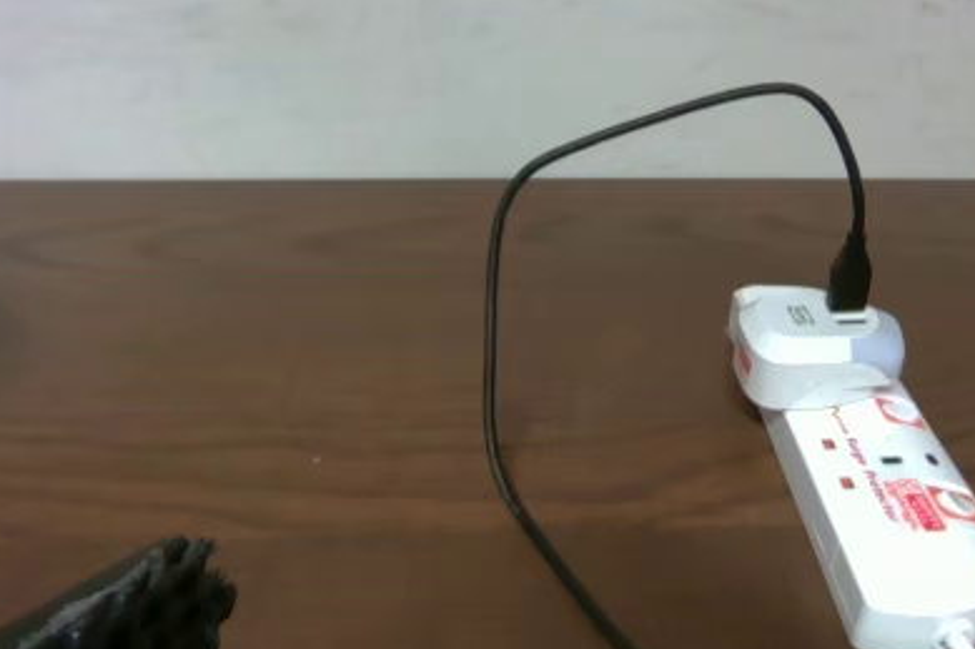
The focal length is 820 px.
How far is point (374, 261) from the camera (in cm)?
49.5
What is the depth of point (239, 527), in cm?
31.5
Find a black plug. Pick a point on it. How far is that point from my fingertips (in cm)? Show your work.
Where the fingertips would meet: at (592, 602), depth ≈ 9.5 cm
Black plug: at (848, 271), depth ≈ 34.5 cm
Ahead = object depth − fingertip depth = 34.5 − 9.5 = 25.0 cm
Right of the fingertips ≈ 10.8 cm
Down from the fingertips ≈ -4.8 cm
Straight-line distance = √(ahead² + right² + down²) = √(25.0² + 10.8² + (-4.8)²) = 27.7 cm
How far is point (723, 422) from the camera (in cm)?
37.5
